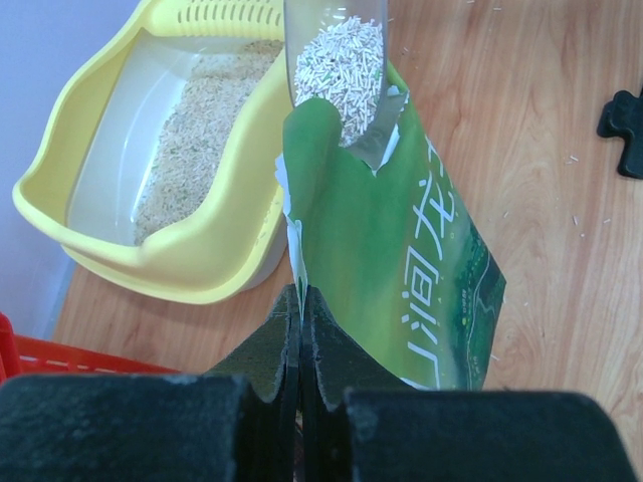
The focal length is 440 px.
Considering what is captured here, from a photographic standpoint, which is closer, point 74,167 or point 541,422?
point 541,422

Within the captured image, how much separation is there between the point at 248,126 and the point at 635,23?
1.195ft

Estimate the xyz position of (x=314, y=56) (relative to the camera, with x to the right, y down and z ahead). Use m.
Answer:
(-0.004, -0.102, 0.241)

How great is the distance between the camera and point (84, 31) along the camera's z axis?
0.573 metres

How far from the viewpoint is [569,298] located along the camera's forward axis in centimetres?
36.5

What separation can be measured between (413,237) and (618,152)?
274 mm

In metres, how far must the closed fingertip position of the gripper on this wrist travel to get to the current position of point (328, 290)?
0.014

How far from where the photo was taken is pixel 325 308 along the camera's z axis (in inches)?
4.82

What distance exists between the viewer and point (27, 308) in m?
0.562

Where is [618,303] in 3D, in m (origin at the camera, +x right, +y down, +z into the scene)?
(0.237, 0.050, 0.352)

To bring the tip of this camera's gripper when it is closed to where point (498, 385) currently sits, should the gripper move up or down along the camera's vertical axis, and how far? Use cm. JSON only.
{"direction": "down", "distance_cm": 10.2}

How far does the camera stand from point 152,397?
0.032m

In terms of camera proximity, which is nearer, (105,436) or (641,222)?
(105,436)

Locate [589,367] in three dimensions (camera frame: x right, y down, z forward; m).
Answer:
(0.211, 0.100, 0.347)

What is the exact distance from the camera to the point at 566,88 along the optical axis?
41.0 cm

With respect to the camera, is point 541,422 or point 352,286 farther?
point 352,286

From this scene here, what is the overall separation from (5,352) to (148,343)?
24.1 centimetres

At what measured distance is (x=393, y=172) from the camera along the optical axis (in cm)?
21.3

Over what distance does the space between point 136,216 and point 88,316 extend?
143mm

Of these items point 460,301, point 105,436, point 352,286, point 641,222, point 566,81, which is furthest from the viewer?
point 566,81

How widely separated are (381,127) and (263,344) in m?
0.154

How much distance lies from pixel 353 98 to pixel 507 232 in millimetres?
235

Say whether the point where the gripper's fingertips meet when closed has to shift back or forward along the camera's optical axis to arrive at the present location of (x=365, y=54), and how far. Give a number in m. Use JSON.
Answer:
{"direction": "forward", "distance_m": 0.083}

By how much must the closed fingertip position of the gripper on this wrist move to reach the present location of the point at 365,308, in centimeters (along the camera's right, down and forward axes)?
(2.5, 0.9, 3.2)

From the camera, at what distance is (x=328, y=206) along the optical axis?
16.6cm

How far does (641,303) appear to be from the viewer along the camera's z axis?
34.7cm

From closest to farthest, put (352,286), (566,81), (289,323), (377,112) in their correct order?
(289,323), (352,286), (377,112), (566,81)
